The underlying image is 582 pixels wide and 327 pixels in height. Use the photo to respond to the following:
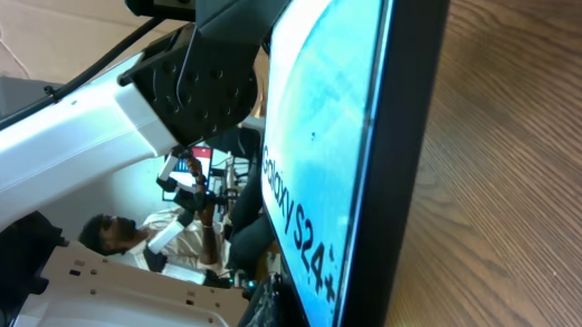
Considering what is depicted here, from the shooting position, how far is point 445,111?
0.35 m

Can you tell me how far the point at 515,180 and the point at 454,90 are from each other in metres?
0.12

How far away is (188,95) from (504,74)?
0.799 feet

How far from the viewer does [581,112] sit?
0.716ft

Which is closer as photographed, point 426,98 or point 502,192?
point 426,98

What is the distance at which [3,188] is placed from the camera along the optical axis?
0.25 metres

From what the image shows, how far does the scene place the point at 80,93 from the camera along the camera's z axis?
9.20 inches

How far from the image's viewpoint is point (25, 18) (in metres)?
0.74

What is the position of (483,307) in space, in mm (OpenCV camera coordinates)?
(151, 113, 277)

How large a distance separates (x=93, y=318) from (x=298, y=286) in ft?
1.10

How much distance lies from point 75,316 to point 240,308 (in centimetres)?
15.2

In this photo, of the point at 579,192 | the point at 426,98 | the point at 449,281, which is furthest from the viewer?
the point at 449,281

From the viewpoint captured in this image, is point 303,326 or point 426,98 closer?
point 426,98

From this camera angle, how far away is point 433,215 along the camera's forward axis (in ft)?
1.15

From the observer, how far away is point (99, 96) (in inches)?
8.69

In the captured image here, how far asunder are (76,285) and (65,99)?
17.2 centimetres

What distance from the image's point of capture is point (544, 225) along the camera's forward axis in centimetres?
23.4

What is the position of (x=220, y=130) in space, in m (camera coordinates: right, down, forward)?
(-0.044, -0.021, 0.229)

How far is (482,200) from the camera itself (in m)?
0.29

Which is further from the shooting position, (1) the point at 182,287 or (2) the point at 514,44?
(1) the point at 182,287

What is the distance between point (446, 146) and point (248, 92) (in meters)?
0.22

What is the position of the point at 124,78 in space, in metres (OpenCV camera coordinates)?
(-0.097, -0.049, 0.214)

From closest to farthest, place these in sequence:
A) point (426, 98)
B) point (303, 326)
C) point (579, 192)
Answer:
point (426, 98) < point (303, 326) < point (579, 192)
